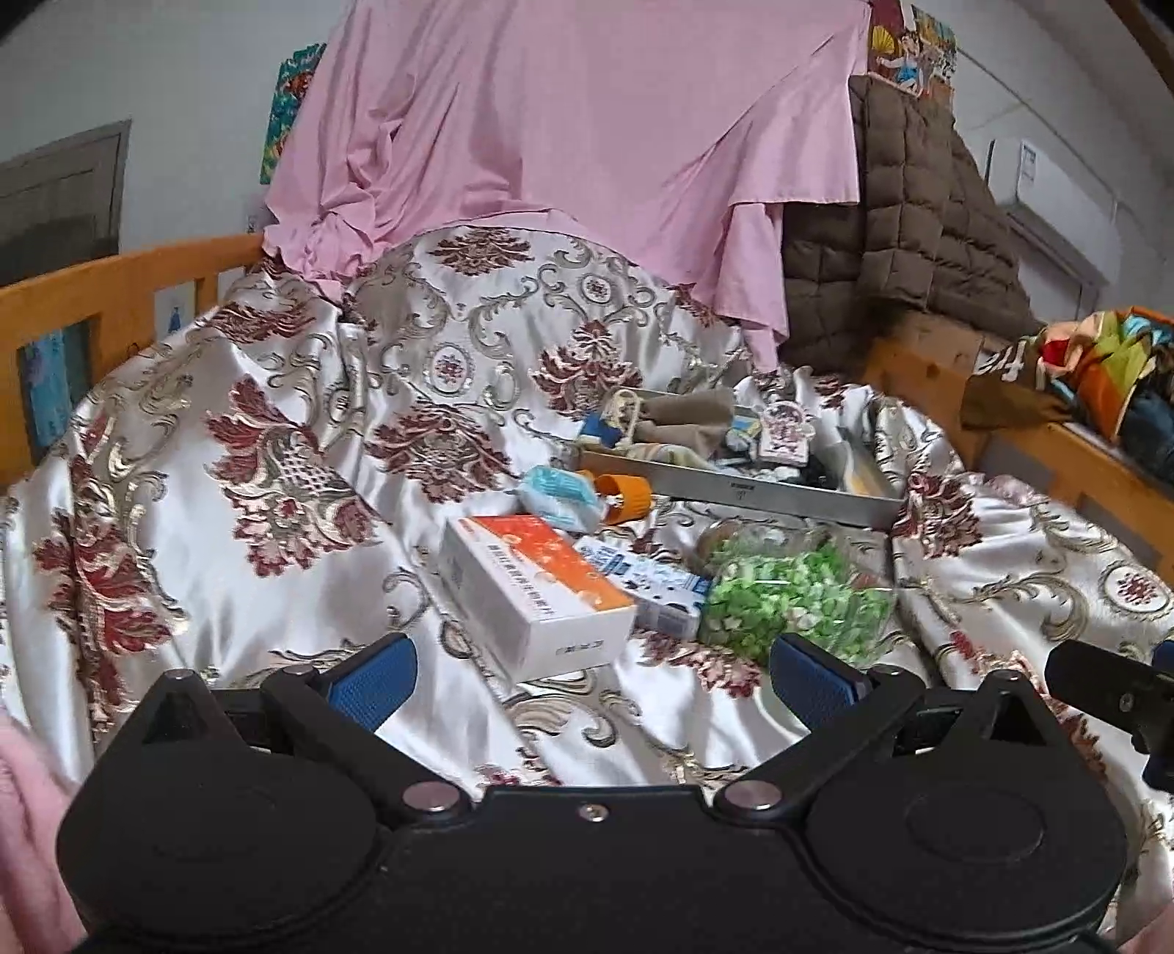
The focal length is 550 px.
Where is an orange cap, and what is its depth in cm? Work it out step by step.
Location: (624, 496)
Edges: (617, 475), (617, 525)
Size in pixels = 525 - 475 = 50 px
Physical size ≈ 4.4 cm
Distance = focal length × physical size / size in pixels = 550 × 4.4 / 50 = 48.4 cm
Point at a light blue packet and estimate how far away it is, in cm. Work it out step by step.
Location: (562, 496)
Edges: (522, 480), (603, 517)
Size in pixels = √((603 - 522)² + (517 - 480)²) = 89 px
Physical size ≈ 7.4 cm
Distance = focal length × physical size / size in pixels = 550 × 7.4 / 89 = 45.7 cm
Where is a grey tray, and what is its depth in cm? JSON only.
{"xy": [742, 492], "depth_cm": 54.7}
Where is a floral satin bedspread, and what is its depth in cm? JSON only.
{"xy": [221, 456], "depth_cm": 29.1}
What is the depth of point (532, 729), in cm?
25.5
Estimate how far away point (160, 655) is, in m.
0.185
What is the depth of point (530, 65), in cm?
91.4
